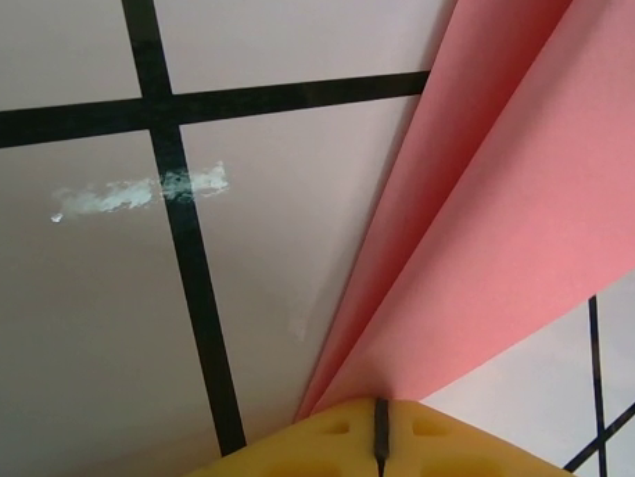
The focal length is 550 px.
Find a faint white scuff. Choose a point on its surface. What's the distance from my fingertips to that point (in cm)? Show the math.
Where the fingertips would meet: at (381, 427), depth ~ 9.4 cm
Faint white scuff: at (121, 196), depth ~ 6.8 cm
Forward = object depth - fingertip depth = 6.8 - 9.4 = -2.6 cm
Right of the fingertips ~ -3.3 cm
Down from the fingertips ~ -3.8 cm
Distance = sqrt(forward**2 + right**2 + down**2) = sqrt((-2.6)**2 + (-3.3)**2 + (-3.8)**2) = 5.7 cm
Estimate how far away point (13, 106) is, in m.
0.061
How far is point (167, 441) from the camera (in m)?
0.074
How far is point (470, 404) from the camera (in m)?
0.114
